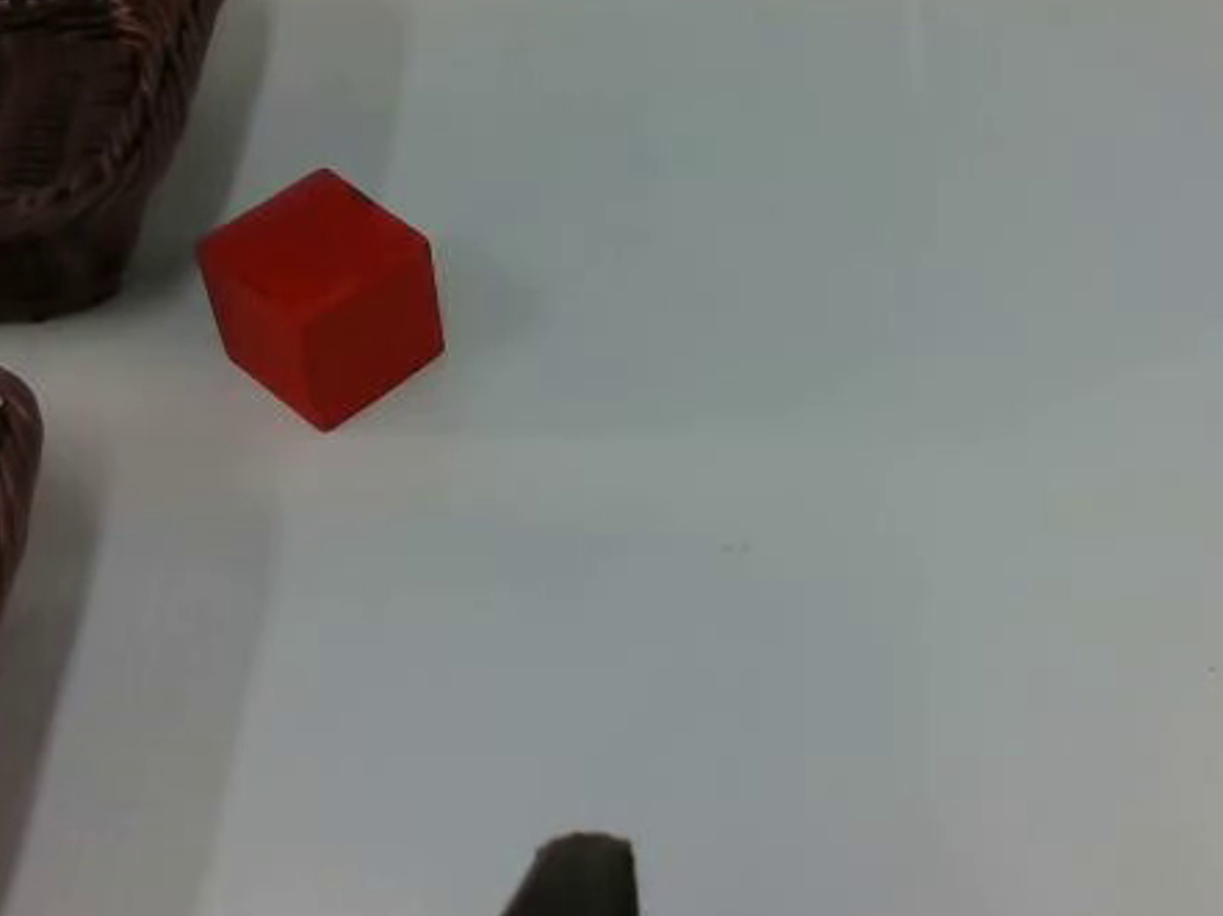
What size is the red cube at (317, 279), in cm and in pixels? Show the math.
Physical size ≈ 6.7 cm
Opposite edges: (271, 198), (383, 395)
Size in pixels = √((383 − 271)² + (395 − 198)²) = 227 px
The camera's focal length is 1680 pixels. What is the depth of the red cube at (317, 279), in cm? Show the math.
Distance = focal length × physical size / size in pixels = 1680 × 6.7 / 227 = 49.6 cm
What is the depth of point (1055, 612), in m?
0.473
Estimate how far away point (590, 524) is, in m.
0.493
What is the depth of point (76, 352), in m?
0.537
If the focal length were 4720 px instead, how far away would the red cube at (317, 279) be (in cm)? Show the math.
Distance = focal length × physical size / size in pixels = 4720 × 6.7 / 227 = 139.3 cm
